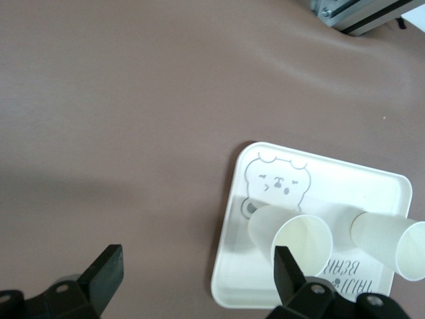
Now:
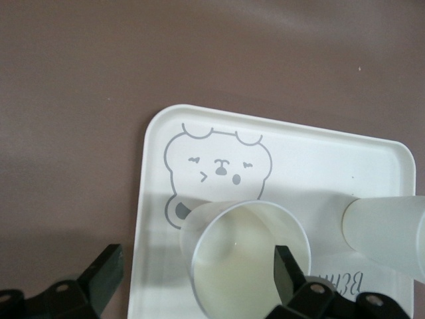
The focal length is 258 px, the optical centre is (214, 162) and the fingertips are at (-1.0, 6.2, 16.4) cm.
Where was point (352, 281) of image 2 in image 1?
[351, 266]
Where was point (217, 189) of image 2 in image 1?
[273, 196]
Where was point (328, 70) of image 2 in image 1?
[360, 118]
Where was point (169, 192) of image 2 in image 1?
[245, 195]
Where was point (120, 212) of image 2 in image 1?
[215, 205]
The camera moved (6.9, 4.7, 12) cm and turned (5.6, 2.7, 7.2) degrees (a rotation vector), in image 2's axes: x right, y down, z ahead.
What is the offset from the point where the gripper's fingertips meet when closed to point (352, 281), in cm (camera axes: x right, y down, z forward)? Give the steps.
In image 1: (351, 266)
Lens distortion: small
Corrected for the turn = (351, 266) rotated by (-5.6, -2.7, -7.2) degrees = (355, 276)
Parallax in y = 276 - 281 = -5 px, too small to triangulate
Depth: about 27.1 cm
Right of the camera: about 14.7 cm
Down from the camera: about 12.6 cm
Offset = (right, down, depth) - fingertips = (14.7, 12.6, 27.1) - (-1.0, 6.2, 16.4) = (15.7, 6.4, 10.7) cm
Between the fingers? no
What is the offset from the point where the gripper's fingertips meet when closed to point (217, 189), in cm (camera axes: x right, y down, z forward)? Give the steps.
In image 1: (273, 196)
Lens distortion: small
Corrected for the turn = (273, 196) rotated by (-5.6, -2.7, -7.2) degrees = (267, 215)
Parallax in x = 267 - 217 = 50 px
Pixels from centre = 267 - 214 = 53 px
Depth = (focal length * move right - pixels from centre * move ahead) / parallax = (258 * 6.9 - 53 * 12) / 50 = (1780.2 - 636) / 50 = 1144.2 / 50 = 22.9 cm
Right of the camera = (x - centre x) * depth / focal length = (217 - 214) * 22.9 / 258 = 0.3 cm
Down from the camera = (y - centre y) * depth / focal length = (189 - 162) * 22.9 / 258 = 2.4 cm
Offset = (right, down, depth) - fingertips = (0.3, 2.4, 22.9) - (-1.0, 6.2, 16.4) = (1.3, -3.8, 6.5) cm
Between the fingers? no
